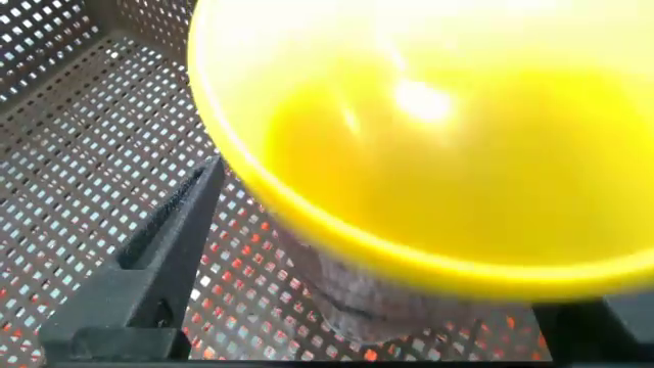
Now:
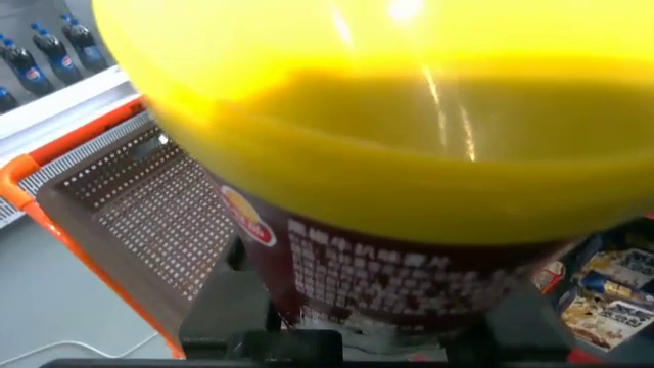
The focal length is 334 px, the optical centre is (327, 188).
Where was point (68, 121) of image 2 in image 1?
out of view
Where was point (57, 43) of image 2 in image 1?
out of view
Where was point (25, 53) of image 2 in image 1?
out of view
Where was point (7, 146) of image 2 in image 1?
out of view
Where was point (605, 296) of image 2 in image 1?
out of view
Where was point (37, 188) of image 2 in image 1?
out of view
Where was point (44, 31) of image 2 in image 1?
out of view
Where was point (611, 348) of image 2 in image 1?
out of view
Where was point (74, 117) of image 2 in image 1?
out of view
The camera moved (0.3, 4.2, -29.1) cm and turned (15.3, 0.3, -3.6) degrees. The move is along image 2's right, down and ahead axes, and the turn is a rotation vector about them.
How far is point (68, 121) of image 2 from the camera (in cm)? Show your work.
Same point in image 1: out of view, so can't triangulate
Depth ≈ 145.4 cm
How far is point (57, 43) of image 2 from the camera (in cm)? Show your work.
Same point in image 1: out of view, so can't triangulate
Depth ≈ 141.5 cm
